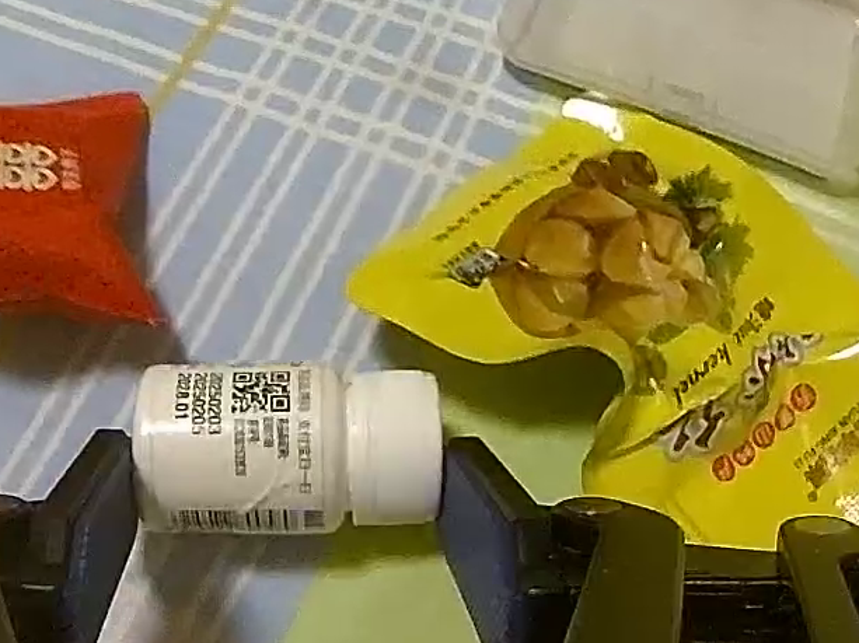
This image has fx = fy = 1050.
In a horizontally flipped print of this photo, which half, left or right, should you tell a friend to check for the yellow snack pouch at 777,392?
left
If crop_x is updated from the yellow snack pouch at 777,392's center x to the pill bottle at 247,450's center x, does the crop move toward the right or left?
left
